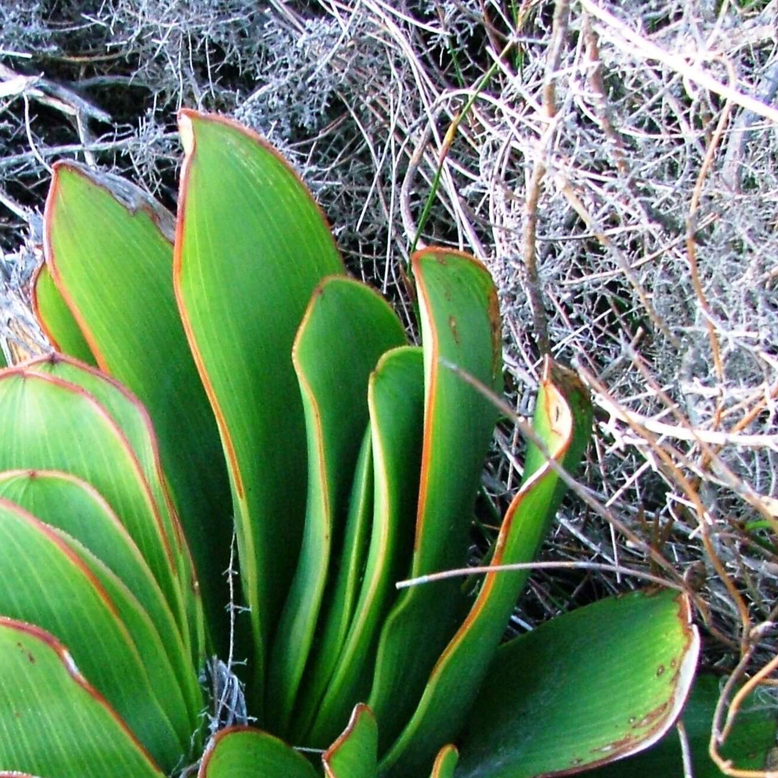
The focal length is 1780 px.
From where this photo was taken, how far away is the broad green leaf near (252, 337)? 56.4cm.
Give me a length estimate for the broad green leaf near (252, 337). 17.9cm.
